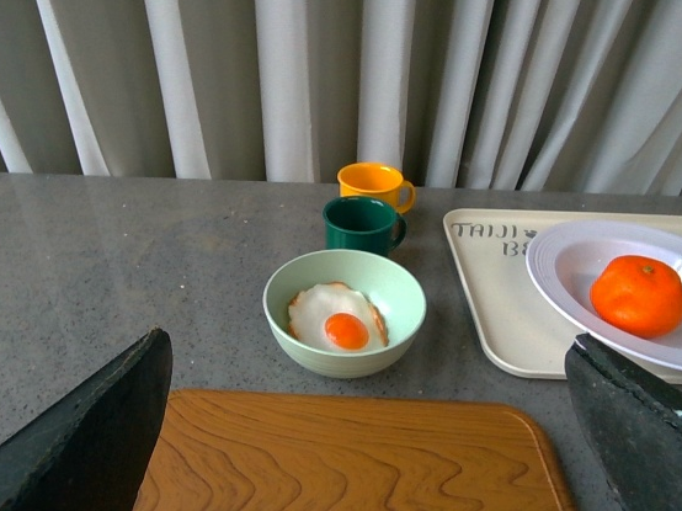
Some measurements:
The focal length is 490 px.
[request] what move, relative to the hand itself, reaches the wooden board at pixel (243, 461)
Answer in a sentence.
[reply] Go 5.8 cm to the left, 20.8 cm down and 12.5 cm forward.
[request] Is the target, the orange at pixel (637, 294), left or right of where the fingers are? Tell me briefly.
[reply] Right, that's it.
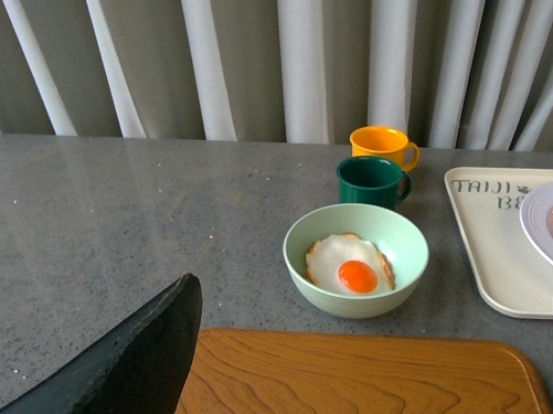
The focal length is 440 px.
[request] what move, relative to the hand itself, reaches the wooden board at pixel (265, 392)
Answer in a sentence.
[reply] Go 5.9 cm to the left, 21.0 cm down and 12.6 cm forward.
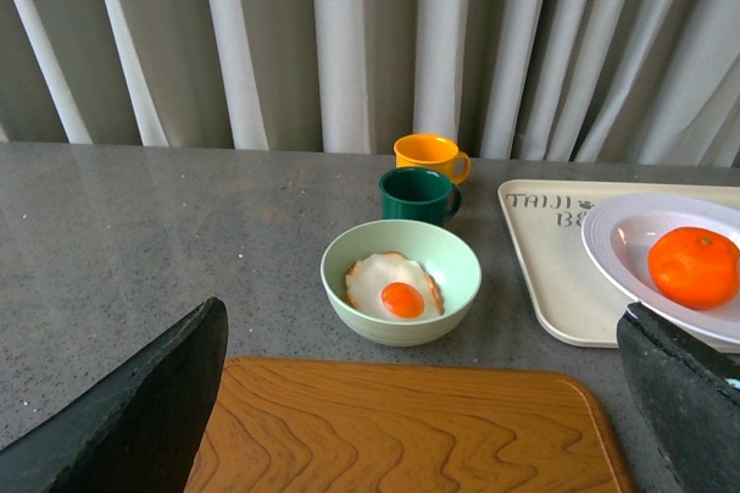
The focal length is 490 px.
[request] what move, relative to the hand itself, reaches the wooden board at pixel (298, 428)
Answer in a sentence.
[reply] Go 5.8 cm to the left, 21.0 cm down and 12.6 cm forward.
